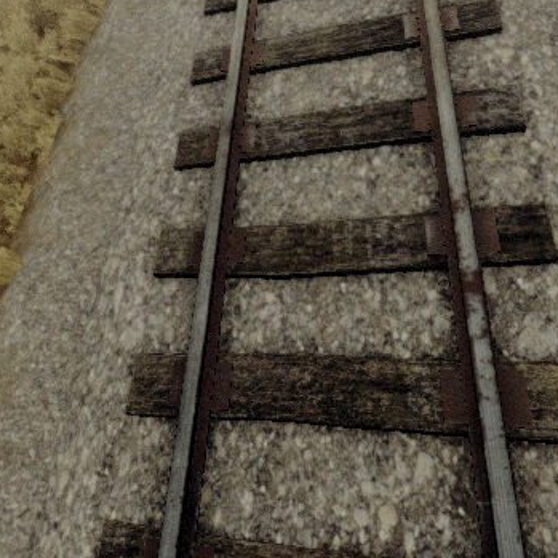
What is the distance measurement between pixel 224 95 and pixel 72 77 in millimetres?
2842

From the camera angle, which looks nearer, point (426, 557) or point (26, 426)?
point (426, 557)

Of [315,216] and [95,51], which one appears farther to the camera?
[95,51]

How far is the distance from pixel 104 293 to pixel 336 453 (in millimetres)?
2022

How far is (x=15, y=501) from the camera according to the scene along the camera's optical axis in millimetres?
3229

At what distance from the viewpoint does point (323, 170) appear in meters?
3.82

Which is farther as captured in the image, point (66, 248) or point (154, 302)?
point (66, 248)

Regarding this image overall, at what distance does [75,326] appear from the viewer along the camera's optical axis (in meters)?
3.76

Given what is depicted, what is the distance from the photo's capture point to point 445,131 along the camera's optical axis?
3.48 meters

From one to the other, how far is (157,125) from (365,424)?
10.1ft

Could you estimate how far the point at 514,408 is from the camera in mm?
2826

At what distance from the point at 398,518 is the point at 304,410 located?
68cm

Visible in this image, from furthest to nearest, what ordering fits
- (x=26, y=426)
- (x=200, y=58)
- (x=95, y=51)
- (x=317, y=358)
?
(x=95, y=51) → (x=200, y=58) → (x=26, y=426) → (x=317, y=358)

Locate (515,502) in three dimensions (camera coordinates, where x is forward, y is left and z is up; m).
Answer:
(2.49, -1.00, -0.97)

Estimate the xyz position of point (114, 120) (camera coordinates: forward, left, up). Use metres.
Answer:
(4.79, 1.64, 1.57)

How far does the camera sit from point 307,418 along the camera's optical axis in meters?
2.97

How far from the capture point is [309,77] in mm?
4297

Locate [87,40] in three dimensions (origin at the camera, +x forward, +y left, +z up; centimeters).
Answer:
(596, 241, 299)

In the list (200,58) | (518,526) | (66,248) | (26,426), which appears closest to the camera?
(518,526)

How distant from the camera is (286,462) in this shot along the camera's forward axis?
2934 millimetres

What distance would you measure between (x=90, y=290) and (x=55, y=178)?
1.53m

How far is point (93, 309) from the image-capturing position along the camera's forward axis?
3.79 m

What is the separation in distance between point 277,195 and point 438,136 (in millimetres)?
1154
